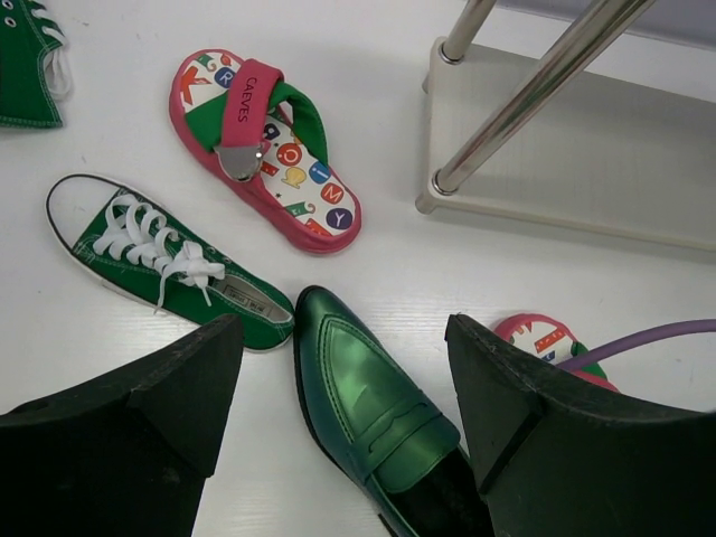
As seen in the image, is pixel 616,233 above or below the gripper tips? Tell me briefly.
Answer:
Pixel 616,233 appears above the gripper tips in the image.
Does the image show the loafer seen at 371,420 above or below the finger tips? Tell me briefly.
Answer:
In the image, the loafer seen at 371,420 is below the finger tips.
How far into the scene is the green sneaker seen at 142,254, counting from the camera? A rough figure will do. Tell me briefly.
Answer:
Depth: 370mm.
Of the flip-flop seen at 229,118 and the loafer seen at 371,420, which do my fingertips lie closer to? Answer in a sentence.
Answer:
Closer one's the loafer.
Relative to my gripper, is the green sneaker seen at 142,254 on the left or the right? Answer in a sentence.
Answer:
Pretty sure it's left.
